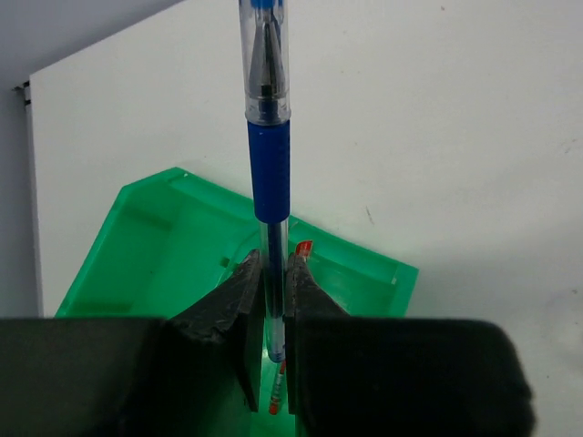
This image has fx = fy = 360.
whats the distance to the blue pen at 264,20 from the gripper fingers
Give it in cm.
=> approximately 9.4 cm
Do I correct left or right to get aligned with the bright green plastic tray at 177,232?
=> left
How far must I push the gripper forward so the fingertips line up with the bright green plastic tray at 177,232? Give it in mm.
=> approximately 133 mm
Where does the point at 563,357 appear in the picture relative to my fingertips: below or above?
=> below
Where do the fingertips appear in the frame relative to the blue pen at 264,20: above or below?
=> below
